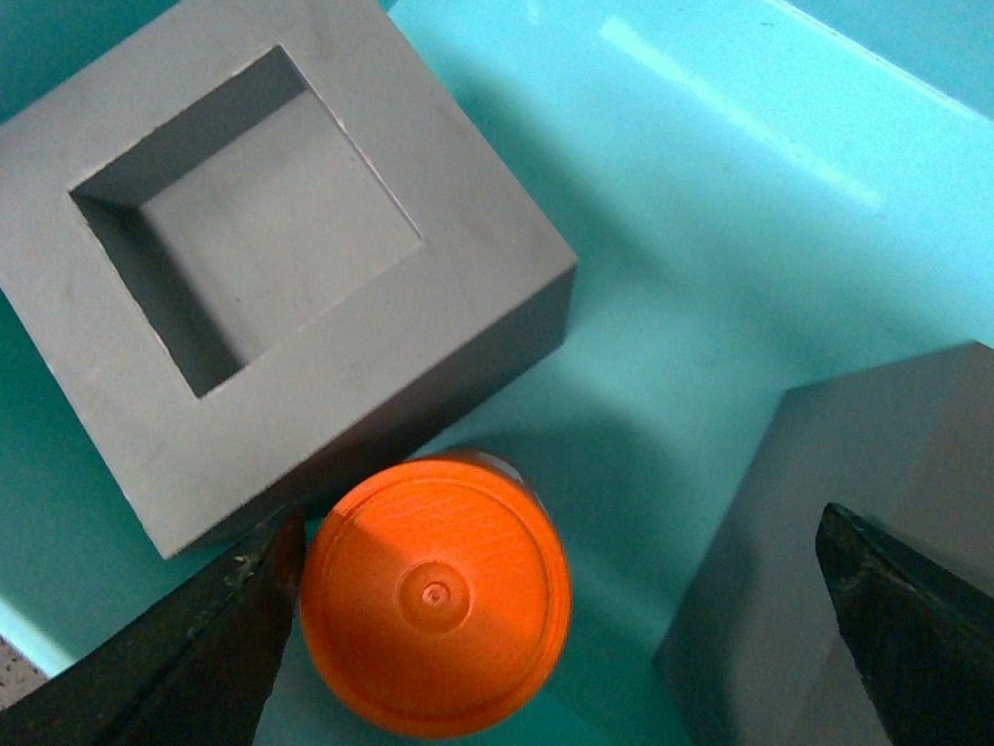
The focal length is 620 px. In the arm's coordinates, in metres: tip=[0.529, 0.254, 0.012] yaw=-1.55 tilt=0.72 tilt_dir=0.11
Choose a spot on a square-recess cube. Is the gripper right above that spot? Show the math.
Square-recess cube: at (274, 263)
Where the gripper would land: (546, 519)
Offset right in the picture ≈ -0.056 m
Offset up in the picture ≈ 0.050 m
Picture right, in the arm's axes = (cos(yaw), sin(yaw)) = (cos(-1.55), sin(-1.55)) = (0.021, -1.000)
Picture up, in the arm's axes = (-sin(yaw), cos(yaw)) = (1.000, 0.021)
Move = offset right × picture right + offset up × picture up = -0.056 × (0.021, -1.000) + 0.050 × (1.000, 0.021) = (0.049, 0.057) m
Target = tip + move = (0.529, 0.254) + (0.049, 0.057) = (0.578, 0.311) m
Distance to move = √(0.049² + 0.057²) = 0.075 m
Lined up (within 0.02 m)? 0.075 ≥ 0.02, so no
